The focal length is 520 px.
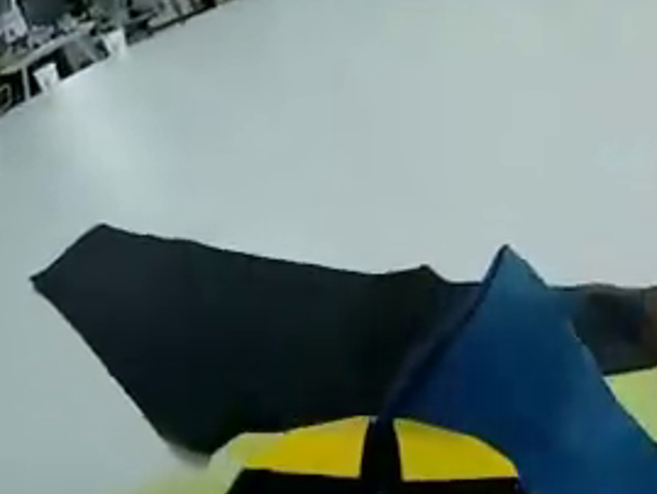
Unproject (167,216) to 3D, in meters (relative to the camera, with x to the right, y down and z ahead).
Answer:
(-0.134, -0.023, 0.412)

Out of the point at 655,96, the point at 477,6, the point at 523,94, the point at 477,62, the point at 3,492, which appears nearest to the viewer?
the point at 3,492

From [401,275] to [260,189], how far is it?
169mm

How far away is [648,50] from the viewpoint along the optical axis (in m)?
0.421

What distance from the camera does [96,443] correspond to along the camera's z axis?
0.234 m

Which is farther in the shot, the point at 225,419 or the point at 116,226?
the point at 116,226

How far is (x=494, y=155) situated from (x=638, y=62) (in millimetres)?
217

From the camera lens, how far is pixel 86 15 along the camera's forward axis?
4.775 meters

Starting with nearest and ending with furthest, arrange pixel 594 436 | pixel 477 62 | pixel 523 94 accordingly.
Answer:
pixel 594 436 → pixel 523 94 → pixel 477 62

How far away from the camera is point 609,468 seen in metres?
0.144

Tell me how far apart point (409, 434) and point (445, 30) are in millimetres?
637

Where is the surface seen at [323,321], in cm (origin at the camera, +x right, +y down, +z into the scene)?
(-0.3, 3.9, 26.5)

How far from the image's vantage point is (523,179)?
12.41 inches

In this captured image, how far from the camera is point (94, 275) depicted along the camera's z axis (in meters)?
0.366

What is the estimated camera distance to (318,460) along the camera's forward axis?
9.4 cm

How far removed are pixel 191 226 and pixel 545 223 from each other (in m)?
0.256

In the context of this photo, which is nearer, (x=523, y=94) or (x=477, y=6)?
(x=523, y=94)

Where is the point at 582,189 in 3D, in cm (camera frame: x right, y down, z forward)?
(15.6, -3.2, 28.8)

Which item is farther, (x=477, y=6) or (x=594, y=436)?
(x=477, y=6)

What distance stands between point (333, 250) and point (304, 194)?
0.081 metres

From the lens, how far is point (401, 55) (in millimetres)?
593

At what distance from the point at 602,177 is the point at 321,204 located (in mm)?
192

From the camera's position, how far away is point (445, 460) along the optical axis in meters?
0.093
